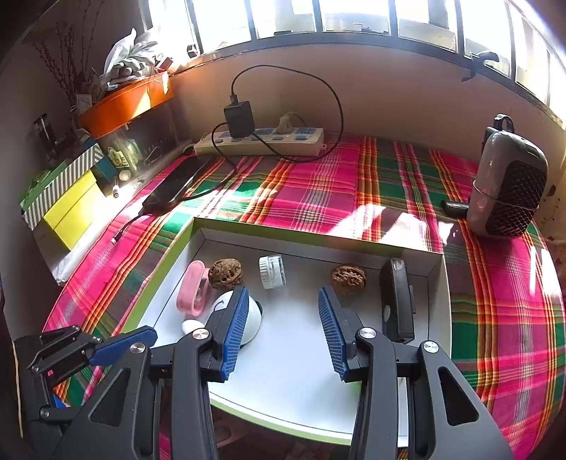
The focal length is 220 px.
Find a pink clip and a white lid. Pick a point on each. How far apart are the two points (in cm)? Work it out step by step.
Pink clip: pixel (195, 286), depth ≈ 16.9 cm
White lid: pixel (272, 272), depth ≈ 17.2 cm
Offset across the image ≈ 6.6 cm
Depth offset = 17.2 - 16.9 = 0.3 cm
Total distance = √(offset across the image² + depth offset²) = √(6.6² + 0.3²) = 6.6 cm
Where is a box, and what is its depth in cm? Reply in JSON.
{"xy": [283, 385], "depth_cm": 13.1}
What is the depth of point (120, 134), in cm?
34.9
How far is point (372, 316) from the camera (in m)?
0.156
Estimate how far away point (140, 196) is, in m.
0.343
